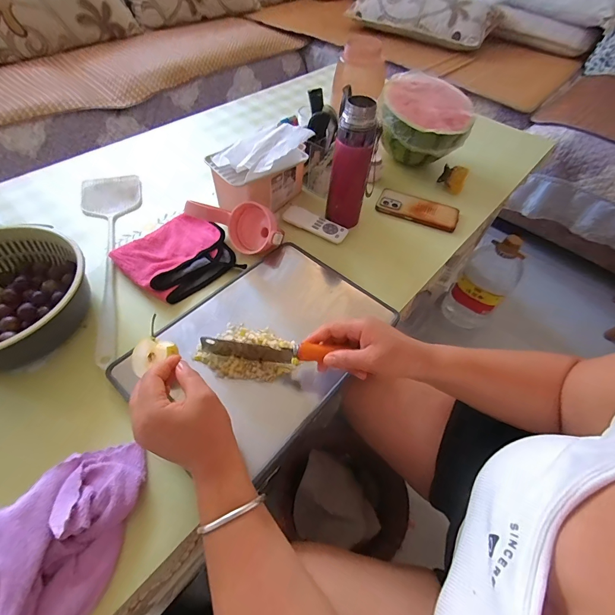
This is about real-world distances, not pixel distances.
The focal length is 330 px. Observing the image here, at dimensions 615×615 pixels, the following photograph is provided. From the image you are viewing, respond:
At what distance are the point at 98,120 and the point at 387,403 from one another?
124.0 cm

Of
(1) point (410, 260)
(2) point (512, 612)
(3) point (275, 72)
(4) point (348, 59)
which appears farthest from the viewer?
(3) point (275, 72)

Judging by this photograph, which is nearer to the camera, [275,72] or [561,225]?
[561,225]

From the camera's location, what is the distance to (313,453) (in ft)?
2.19

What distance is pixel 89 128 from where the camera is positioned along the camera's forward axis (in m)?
1.06

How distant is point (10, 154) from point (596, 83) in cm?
204.8

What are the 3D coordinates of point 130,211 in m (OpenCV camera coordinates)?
(-0.347, -0.190, 0.649)

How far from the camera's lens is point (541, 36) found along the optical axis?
144.2 cm

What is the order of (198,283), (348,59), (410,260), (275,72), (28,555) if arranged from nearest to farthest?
(28,555)
(198,283)
(410,260)
(348,59)
(275,72)

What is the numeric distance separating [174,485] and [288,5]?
2221mm

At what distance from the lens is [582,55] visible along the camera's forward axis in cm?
141.6

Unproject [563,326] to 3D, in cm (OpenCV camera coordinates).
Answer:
(96.2, 7.0, 124.3)

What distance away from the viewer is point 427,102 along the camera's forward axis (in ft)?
2.24

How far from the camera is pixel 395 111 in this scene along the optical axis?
67.7cm

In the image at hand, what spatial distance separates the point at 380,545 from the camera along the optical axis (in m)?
0.58

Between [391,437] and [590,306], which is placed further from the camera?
[590,306]

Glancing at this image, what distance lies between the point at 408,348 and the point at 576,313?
1.24 meters

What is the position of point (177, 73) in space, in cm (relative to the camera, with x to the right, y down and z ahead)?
(-47.7, -85.7, 120.8)

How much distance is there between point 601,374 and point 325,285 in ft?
1.14

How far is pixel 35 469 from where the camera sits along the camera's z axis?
385 mm

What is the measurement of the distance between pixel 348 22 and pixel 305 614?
218.8 cm

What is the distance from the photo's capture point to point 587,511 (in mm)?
228

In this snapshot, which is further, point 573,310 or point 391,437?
point 573,310
